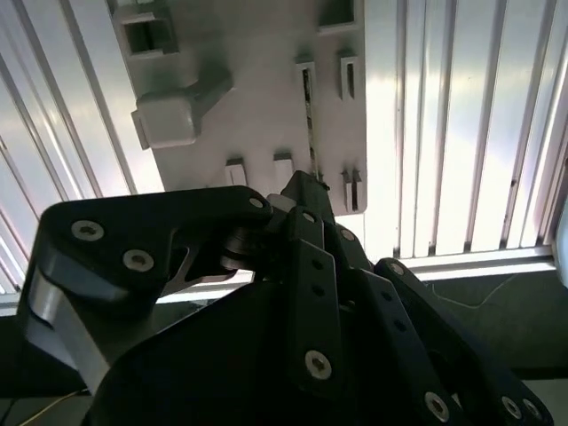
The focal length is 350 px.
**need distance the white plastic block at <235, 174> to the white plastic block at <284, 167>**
Roughly 48 mm.

